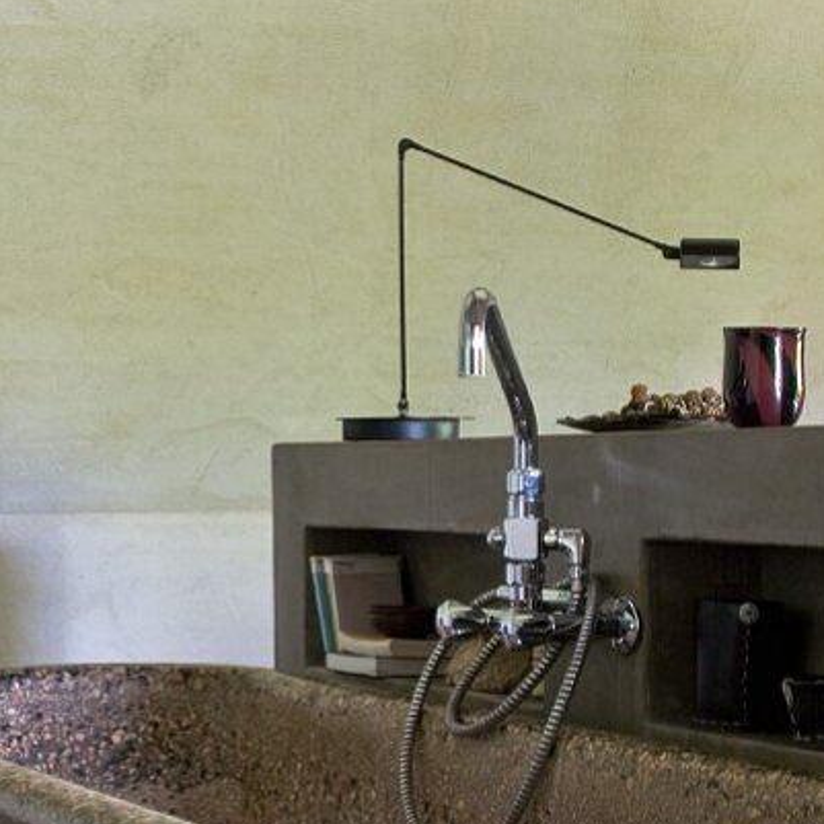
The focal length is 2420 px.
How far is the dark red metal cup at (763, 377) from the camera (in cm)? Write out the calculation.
Endpoints: (763, 325), (763, 429)
True span ~ 11.6 cm
Span in the image = 429 - 325 = 104 px
Depth = focal length * true span / span in the image = 2420 * 11.6 / 104 = 269.9 cm
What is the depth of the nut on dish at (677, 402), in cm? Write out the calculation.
Endpoints: (625, 401), (723, 404)
True span ~ 13.1 cm
Span in the image = sqrt((723 - 625)**2 + (404 - 401)**2) = 98 px
Depth = focal length * true span / span in the image = 2420 * 13.1 / 98 = 323.5 cm
